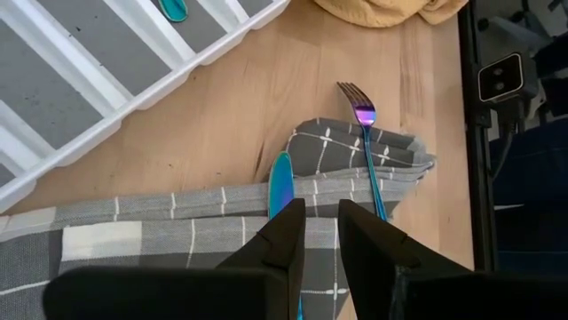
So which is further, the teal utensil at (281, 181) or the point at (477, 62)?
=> The point at (477, 62) is further.
